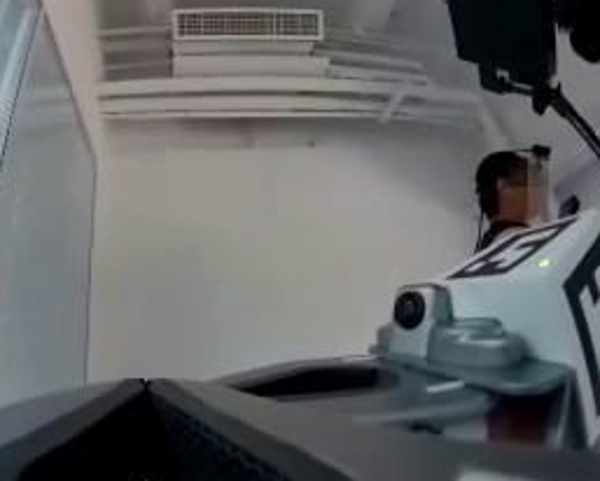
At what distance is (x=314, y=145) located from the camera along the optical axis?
2.744 m

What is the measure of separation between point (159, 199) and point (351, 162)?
4.848 ft

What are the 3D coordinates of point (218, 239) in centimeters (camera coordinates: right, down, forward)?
(-50.7, -0.2, 225.2)

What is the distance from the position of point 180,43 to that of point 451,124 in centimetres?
248.7

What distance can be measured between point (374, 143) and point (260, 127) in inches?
37.28

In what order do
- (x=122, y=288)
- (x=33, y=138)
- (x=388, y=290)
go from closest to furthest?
(x=33, y=138), (x=122, y=288), (x=388, y=290)

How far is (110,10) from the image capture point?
184.8cm

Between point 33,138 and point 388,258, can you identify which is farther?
point 388,258

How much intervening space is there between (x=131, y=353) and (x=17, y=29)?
1792 millimetres

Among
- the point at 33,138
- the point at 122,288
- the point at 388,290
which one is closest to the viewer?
the point at 33,138

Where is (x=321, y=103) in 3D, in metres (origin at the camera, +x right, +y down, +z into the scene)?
(0.189, -0.946, 2.509)

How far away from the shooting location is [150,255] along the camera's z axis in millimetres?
2051

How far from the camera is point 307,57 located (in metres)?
2.316

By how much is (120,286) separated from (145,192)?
2.136 feet

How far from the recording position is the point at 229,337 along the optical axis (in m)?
2.127

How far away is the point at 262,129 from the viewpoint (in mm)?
2640

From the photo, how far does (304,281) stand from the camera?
7.879 ft

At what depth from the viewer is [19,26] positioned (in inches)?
28.45

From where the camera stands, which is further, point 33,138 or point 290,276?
point 290,276

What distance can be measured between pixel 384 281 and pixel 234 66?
69.09 inches

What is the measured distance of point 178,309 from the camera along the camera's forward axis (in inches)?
80.40

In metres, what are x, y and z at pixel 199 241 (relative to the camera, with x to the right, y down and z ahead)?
(-0.617, 0.015, 2.198)
